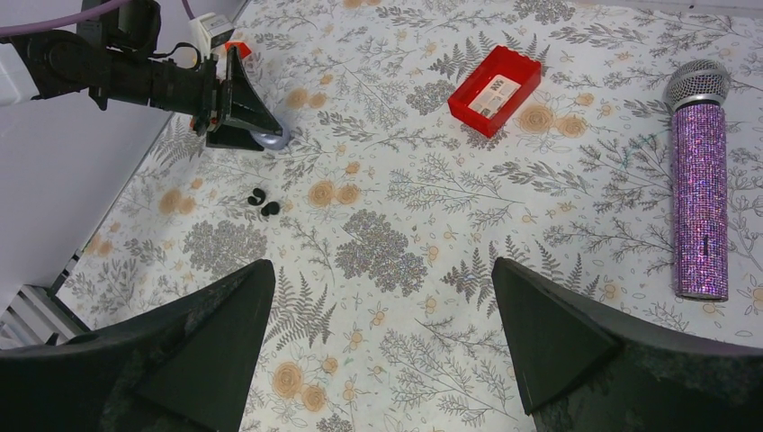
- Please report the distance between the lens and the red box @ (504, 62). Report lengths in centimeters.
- Around 48.5 centimeters.
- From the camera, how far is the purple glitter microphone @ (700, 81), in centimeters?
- That's 37.0 centimeters.
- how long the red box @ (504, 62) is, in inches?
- 4.2 inches.
